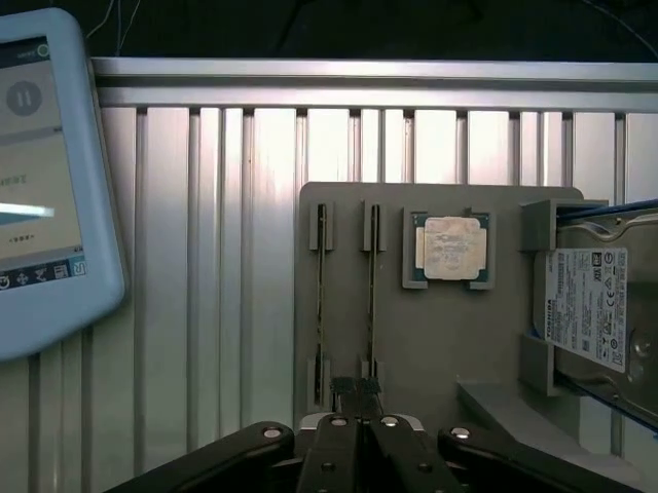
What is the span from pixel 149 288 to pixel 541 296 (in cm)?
27.8

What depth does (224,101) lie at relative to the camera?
0.30 meters

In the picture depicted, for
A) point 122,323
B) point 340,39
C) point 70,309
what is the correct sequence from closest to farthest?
point 70,309, point 122,323, point 340,39

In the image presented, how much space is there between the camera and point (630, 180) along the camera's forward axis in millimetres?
300

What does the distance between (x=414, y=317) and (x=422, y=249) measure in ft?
0.17

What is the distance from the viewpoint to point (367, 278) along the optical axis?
0.957 ft

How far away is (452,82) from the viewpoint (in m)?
0.30

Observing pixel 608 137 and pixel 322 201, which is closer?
pixel 322 201

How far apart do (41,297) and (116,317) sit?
5.0 cm

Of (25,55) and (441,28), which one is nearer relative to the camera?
(25,55)

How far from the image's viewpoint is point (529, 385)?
11.43 inches

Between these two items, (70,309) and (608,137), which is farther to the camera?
(608,137)

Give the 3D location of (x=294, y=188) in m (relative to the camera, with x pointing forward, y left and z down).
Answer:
(0.300, 0.025, -0.047)

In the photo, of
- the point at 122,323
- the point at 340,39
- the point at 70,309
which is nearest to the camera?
the point at 70,309

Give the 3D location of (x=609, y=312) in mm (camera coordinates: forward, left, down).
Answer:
(207, -146, 32)

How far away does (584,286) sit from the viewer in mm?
227

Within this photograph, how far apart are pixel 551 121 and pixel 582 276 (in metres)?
0.13

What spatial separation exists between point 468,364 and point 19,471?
34.1 centimetres

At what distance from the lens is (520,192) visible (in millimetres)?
294

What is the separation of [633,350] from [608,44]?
4.270 ft

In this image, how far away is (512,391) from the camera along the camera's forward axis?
0.29 m

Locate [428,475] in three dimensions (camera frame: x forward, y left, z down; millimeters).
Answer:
(79, -20, 44)

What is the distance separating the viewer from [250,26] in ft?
3.61
